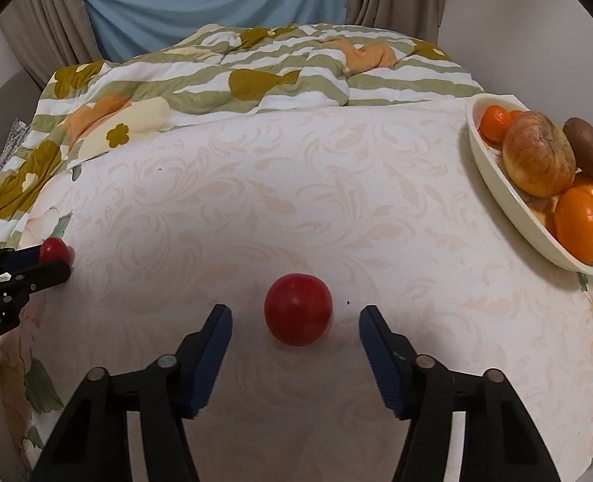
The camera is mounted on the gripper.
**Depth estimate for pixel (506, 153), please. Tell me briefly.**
145 mm.

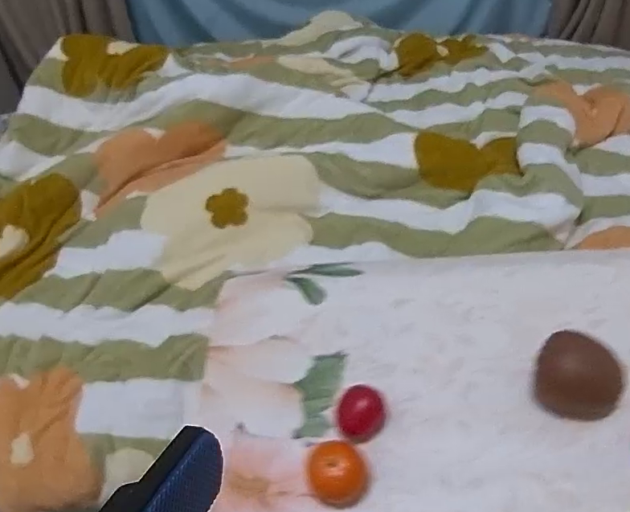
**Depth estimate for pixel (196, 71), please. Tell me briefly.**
895 mm.

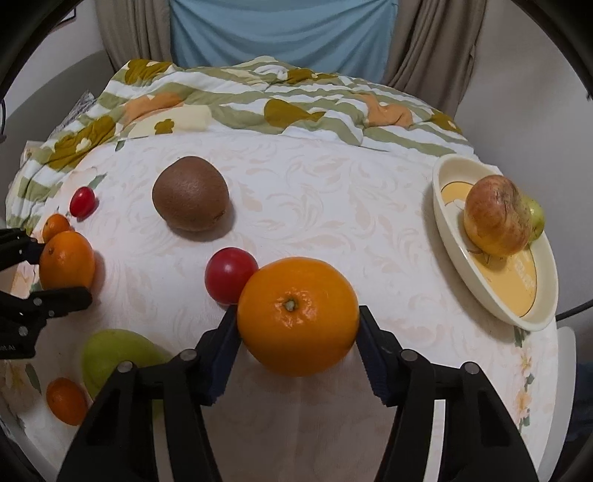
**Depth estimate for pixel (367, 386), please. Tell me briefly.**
113 mm.

